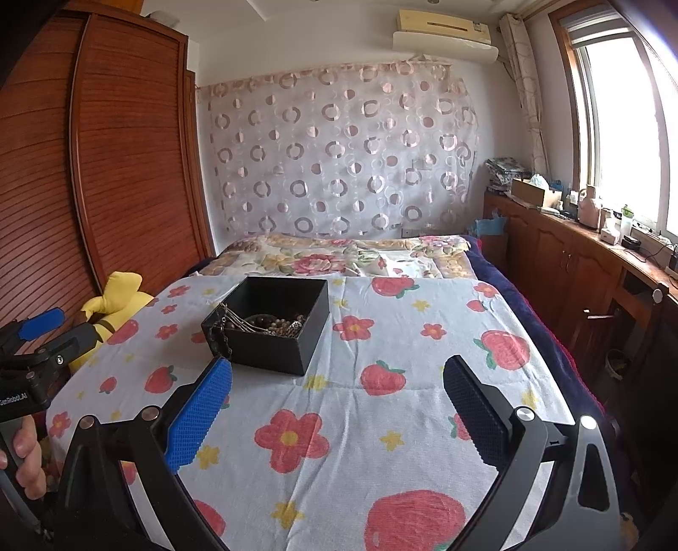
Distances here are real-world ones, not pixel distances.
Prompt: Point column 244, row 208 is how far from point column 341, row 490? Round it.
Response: 2.3 metres

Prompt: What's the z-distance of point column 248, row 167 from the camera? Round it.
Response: 2.0 metres

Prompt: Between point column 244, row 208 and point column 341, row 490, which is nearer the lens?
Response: Point column 341, row 490

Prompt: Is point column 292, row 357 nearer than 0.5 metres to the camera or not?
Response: Yep

